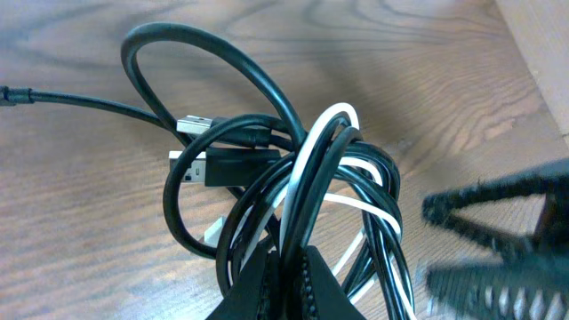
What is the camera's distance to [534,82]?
64.8cm

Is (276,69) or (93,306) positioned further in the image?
(276,69)

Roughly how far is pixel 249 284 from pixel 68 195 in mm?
247

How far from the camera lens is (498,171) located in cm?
50.3

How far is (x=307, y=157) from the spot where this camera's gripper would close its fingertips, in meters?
0.035

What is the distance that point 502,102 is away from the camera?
1.861ft

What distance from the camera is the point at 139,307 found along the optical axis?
0.242m

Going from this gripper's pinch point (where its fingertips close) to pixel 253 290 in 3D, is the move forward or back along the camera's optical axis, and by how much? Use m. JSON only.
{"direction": "back", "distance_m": 0.030}

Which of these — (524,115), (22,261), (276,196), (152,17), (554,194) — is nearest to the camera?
(276,196)

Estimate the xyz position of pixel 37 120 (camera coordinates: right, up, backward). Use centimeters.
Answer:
(-21.4, 3.4, -24.5)

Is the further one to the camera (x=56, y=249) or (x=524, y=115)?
(x=524, y=115)

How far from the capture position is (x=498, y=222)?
1.524 ft

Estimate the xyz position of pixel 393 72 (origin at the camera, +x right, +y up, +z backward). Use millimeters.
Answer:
(168, 138, -453)

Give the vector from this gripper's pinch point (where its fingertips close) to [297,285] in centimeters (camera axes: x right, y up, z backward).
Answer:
(0.4, -0.2, 1.4)

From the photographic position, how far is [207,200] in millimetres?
287

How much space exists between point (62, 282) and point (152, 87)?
187 mm

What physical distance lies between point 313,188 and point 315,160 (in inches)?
0.42

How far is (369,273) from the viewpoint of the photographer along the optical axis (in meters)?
0.137

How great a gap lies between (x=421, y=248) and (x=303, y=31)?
0.336 m

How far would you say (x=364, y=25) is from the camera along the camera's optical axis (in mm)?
454

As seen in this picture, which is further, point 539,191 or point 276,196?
point 539,191

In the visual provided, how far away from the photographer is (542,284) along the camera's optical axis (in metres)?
0.105

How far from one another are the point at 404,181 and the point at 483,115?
26.1cm

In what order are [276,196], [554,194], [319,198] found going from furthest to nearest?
[554,194] → [276,196] → [319,198]

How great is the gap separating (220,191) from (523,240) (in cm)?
24.3

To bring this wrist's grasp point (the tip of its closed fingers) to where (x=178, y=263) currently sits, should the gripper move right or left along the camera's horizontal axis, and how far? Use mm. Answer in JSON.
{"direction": "left", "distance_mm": 98}

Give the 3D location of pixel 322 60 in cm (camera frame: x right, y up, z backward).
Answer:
(4.9, 13.9, -39.8)
